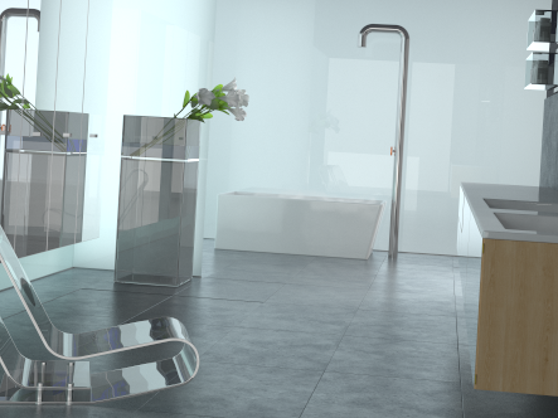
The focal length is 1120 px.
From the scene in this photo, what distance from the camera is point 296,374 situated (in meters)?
6.55

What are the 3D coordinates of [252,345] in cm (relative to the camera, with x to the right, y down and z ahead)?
(-17, 89, 738)

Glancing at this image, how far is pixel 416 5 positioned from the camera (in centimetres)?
1402

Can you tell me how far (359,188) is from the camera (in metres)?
14.2

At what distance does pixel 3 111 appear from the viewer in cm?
786

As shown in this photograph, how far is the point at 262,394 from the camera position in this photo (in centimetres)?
601

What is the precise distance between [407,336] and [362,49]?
6.79 m

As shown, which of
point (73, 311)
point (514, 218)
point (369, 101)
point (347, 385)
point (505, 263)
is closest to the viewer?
point (505, 263)

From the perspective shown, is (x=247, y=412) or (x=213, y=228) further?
(x=213, y=228)

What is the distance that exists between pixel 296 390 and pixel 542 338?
244cm

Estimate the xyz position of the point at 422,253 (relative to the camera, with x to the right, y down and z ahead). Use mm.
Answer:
(1821, 563, 14169)

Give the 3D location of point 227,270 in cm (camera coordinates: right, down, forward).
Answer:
(-52, 61, 1136)

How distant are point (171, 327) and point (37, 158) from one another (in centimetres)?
312

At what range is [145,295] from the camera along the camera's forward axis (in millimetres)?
9361

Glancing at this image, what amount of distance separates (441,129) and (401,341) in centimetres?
665

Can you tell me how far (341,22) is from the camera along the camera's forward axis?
14.2 m

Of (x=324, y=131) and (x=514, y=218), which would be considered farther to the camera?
(x=324, y=131)

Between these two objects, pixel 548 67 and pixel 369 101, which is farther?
pixel 369 101

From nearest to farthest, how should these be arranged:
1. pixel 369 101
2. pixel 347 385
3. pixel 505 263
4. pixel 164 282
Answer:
pixel 505 263
pixel 347 385
pixel 164 282
pixel 369 101

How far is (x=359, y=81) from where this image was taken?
1417 cm

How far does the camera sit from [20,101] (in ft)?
26.8

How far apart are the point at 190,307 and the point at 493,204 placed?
10.3ft

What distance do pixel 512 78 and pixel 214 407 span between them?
30.2 ft
